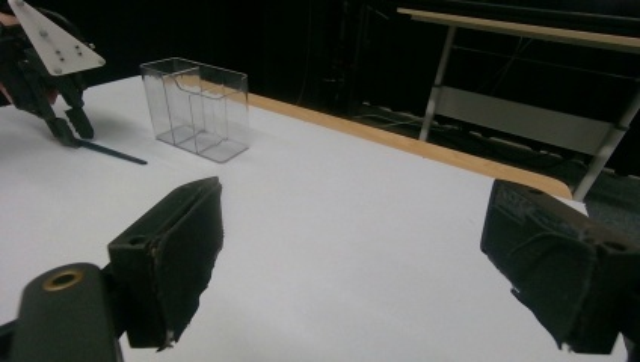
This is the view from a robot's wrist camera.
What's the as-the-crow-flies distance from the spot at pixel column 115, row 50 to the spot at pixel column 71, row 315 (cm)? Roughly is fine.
roughly 148 centimetres
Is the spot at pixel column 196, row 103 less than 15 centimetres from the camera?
no
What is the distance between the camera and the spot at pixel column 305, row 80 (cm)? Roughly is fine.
roughly 162 centimetres
